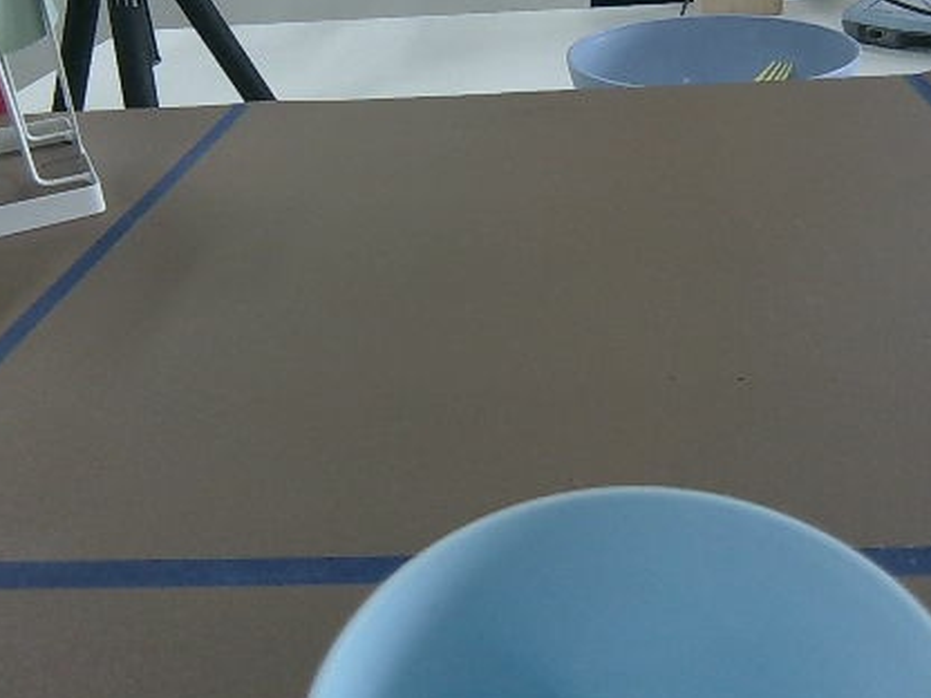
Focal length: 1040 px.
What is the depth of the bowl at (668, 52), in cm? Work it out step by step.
True size ≈ 19.8 cm
Edges: (567, 55), (855, 44)
Size in the image = √((855 - 567)² + (55 - 44)²) = 288 px
Distance = focal length · true size / size in the image = 1040 · 19.8 / 288 = 71.5 cm
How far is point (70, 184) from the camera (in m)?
0.496
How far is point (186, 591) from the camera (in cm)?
25.9
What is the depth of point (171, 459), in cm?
31.0
